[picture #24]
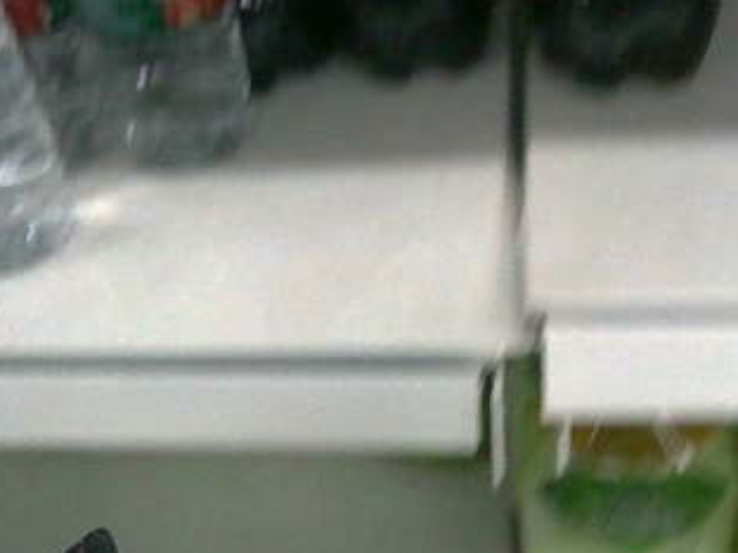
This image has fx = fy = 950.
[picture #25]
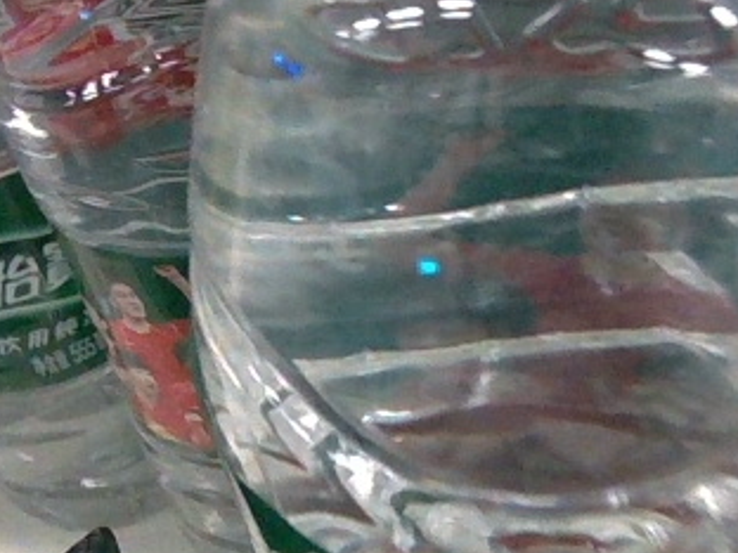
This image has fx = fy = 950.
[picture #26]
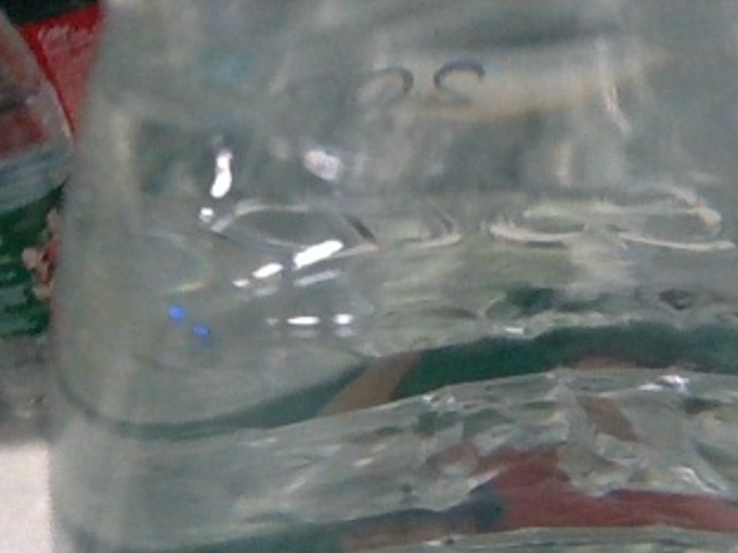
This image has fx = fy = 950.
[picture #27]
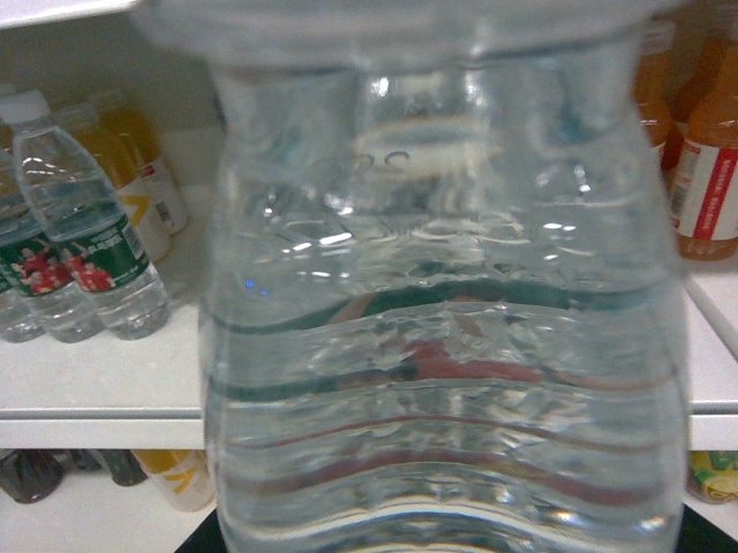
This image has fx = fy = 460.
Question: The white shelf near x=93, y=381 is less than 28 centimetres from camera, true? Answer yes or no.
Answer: No

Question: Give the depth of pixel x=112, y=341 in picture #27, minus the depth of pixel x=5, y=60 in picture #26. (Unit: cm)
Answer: 11.3

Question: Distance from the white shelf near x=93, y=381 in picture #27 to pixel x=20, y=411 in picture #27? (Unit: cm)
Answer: 6.1

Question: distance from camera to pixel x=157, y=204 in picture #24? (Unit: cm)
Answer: 39.0

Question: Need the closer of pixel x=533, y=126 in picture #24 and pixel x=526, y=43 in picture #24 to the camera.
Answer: pixel x=533, y=126 in picture #24

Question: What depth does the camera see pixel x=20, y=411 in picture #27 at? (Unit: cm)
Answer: 39.1

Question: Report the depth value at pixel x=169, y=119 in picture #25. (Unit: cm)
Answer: 14.9

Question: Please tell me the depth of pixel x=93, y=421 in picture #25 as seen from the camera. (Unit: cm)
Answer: 22.9

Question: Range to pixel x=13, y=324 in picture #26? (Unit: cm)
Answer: 38.1

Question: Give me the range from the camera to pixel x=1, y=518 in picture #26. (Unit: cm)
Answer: 38.4

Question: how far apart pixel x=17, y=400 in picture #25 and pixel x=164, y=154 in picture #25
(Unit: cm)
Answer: 9.8

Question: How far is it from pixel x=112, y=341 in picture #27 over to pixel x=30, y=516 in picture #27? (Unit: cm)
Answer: 40.0

